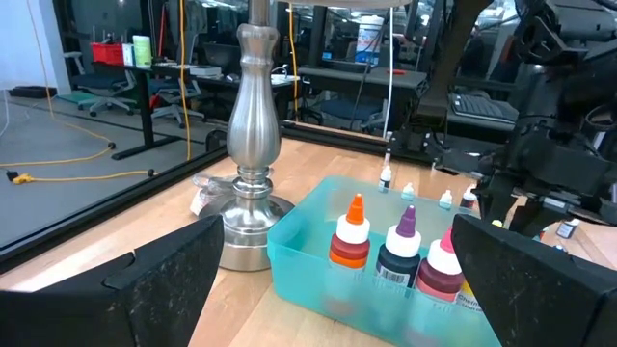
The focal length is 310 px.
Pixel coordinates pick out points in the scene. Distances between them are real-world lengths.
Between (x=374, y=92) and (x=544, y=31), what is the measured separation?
0.96 metres

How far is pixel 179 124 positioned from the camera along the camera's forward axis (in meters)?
3.37

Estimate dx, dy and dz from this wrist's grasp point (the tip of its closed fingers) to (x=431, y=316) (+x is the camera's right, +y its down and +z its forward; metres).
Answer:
(0.084, 0.090, 0.132)

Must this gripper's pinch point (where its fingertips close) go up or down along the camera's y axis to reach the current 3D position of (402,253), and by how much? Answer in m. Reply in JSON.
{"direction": "down", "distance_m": 0.045}

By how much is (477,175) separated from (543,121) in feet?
0.26

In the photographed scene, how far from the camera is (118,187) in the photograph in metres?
2.08

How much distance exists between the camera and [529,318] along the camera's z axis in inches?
2.86

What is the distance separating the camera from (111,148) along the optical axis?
2622 mm

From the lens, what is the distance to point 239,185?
1.148ft

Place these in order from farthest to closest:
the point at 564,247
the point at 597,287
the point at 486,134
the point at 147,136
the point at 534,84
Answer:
the point at 147,136, the point at 486,134, the point at 564,247, the point at 534,84, the point at 597,287

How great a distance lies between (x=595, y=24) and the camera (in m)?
0.31

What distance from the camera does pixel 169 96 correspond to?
3.48 metres

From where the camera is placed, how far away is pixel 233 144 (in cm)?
32.4

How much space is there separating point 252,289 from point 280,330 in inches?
2.19

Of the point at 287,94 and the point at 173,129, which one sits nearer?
the point at 287,94

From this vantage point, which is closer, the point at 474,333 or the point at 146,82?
the point at 474,333

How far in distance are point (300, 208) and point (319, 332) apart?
0.13 metres

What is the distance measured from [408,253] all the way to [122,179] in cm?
237.7

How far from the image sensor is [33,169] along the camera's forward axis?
2149 mm

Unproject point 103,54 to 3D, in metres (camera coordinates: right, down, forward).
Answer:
(-1.496, -0.882, 2.226)

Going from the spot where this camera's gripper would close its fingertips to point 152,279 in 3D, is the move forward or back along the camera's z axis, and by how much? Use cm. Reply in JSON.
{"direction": "back", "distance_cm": 4.0}

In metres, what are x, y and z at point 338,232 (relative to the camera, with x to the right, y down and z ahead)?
(0.025, 0.051, 0.282)

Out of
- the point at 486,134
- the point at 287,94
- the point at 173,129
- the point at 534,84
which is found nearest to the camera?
the point at 534,84

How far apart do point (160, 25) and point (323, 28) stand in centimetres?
256.3

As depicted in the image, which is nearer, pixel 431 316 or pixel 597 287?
pixel 597 287

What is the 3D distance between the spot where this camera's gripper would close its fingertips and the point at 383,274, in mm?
185

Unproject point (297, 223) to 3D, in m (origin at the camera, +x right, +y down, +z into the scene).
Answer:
(-0.015, 0.051, 0.344)
